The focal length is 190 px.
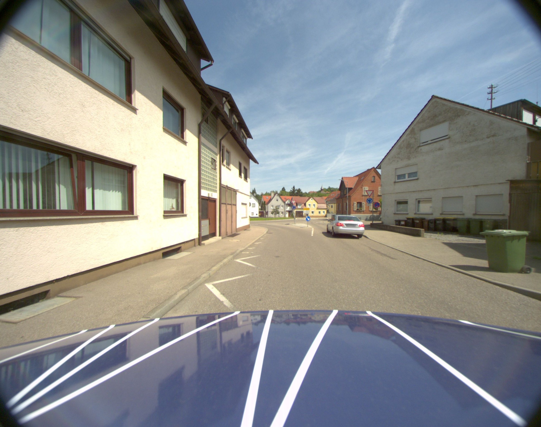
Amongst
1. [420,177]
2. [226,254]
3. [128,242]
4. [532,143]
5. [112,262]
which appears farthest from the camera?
[420,177]

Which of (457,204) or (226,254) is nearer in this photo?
(226,254)

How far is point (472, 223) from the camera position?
1259 centimetres

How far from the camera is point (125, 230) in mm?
4672

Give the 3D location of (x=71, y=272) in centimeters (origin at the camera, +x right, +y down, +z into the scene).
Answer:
(-371, 105, 353)

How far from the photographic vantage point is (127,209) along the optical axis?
4.83 meters

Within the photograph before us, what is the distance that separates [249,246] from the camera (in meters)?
9.74

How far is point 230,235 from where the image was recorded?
504 inches

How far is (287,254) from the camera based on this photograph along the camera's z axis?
814 centimetres

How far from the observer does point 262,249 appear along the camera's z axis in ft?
29.3

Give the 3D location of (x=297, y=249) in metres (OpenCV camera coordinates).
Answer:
(1.30, 1.66, 9.41)

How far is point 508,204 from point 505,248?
9.69m

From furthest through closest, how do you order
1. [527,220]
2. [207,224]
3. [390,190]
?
[390,190], [527,220], [207,224]

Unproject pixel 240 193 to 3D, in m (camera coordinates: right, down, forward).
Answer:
(-2.53, -1.75, 15.24)

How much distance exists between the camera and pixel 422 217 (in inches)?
634

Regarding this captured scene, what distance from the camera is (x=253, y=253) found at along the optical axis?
7.96 meters

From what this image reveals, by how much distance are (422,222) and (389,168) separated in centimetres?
613

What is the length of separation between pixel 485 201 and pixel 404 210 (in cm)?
544

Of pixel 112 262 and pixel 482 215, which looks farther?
pixel 482 215

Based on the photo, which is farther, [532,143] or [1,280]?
[532,143]

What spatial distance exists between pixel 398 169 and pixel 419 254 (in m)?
12.7

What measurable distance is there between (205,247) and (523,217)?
16586 mm

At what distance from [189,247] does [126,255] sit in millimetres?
3055
